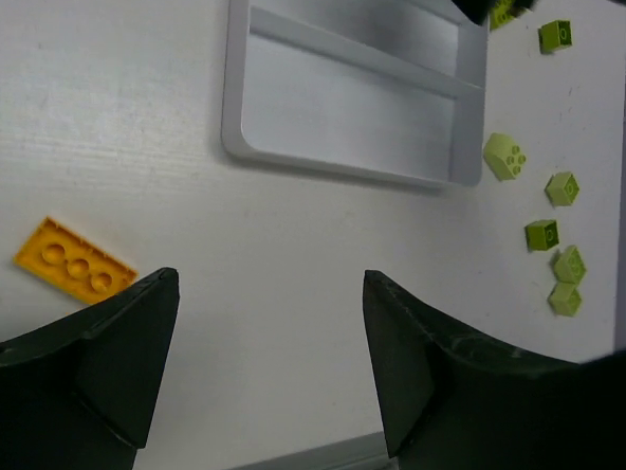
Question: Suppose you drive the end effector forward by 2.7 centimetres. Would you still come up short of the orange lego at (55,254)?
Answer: yes

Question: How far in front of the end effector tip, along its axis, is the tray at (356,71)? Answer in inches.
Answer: That'd be 10.5 inches.

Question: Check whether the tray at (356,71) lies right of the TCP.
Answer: yes

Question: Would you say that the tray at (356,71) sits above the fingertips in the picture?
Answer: Yes.

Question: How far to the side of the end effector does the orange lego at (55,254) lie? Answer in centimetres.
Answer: Roughly 13.3 centimetres left for the orange lego at (55,254).

